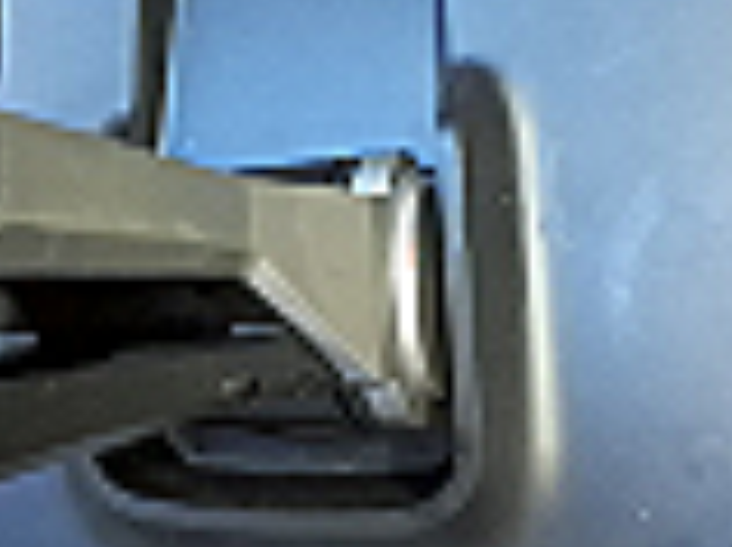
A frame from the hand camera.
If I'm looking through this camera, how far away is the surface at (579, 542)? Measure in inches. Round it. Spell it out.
Fifteen inches
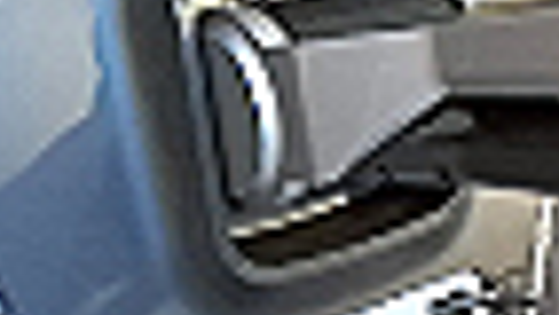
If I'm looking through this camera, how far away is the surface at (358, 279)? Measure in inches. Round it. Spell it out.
Twenty inches
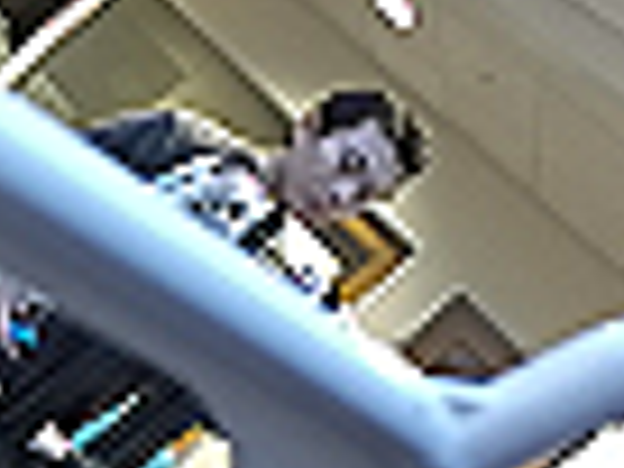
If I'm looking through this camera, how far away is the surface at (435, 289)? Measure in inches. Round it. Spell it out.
One hundred forty-six inches
